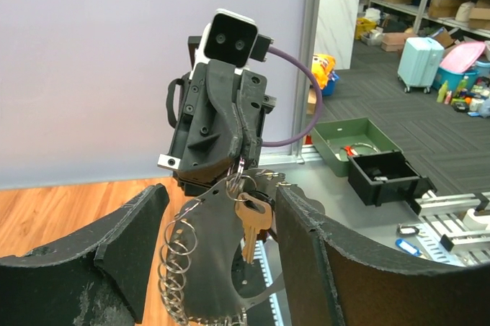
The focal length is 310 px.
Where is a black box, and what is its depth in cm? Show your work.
Pixel: (390, 181)
Endpoints: (350, 183), (418, 173)
Span in pixels = √((418 - 350)² + (183 - 173)²) = 69 px
Physical span ≈ 16.5 cm
Distance from the camera = focal length × physical span / span in pixels = 310 × 16.5 / 69 = 74.1 cm
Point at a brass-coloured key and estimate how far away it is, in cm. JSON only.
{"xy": [253, 210], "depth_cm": 17.0}
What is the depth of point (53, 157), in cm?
91.0
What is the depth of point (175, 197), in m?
0.824
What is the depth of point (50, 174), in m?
0.940
